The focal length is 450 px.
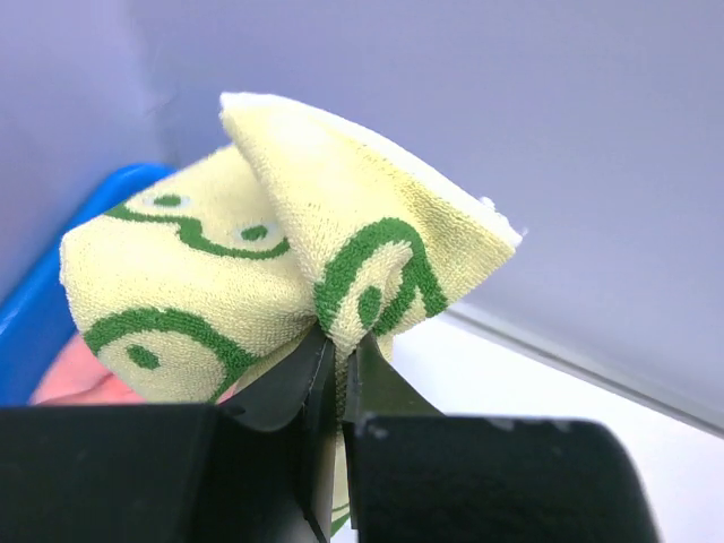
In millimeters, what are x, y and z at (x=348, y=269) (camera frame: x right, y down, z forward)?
(-3, -2, 117)

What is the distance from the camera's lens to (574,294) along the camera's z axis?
513 mm

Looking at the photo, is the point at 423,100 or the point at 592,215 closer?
the point at 423,100

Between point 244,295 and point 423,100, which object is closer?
point 244,295

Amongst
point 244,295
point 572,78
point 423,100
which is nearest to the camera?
point 244,295

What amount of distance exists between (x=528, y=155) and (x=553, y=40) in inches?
3.94

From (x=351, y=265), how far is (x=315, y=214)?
0.060ft

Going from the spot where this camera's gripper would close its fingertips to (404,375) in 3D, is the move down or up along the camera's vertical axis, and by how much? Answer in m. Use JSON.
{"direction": "down", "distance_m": 0.109}

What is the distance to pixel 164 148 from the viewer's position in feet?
1.79

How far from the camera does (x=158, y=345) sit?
135 millimetres

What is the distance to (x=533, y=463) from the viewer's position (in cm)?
3.1

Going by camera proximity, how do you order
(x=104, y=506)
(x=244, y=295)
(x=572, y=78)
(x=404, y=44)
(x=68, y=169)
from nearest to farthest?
(x=104, y=506), (x=244, y=295), (x=572, y=78), (x=404, y=44), (x=68, y=169)

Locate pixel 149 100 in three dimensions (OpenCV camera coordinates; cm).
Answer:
(-22.5, -18.9, 47.3)

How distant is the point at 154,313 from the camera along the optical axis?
0.13 m

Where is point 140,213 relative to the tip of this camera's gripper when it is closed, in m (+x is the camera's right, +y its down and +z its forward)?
(-0.075, -0.040, 0.013)

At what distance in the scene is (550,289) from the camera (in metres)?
0.52

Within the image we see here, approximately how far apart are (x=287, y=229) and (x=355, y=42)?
260 millimetres

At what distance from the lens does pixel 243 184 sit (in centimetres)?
17.0

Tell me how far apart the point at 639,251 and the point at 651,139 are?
13.7 centimetres

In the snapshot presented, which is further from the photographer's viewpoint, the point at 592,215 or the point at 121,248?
the point at 592,215

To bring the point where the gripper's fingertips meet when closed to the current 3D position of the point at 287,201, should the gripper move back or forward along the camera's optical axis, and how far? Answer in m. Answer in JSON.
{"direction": "back", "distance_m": 0.024}

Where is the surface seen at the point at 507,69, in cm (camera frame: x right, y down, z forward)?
(10.3, -14.4, 30.7)

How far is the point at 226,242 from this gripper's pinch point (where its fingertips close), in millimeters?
50

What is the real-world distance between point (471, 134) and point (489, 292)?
0.26 meters

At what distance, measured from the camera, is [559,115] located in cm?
32.4

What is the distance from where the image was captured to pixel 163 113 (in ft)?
1.59

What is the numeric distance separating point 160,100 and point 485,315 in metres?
0.48
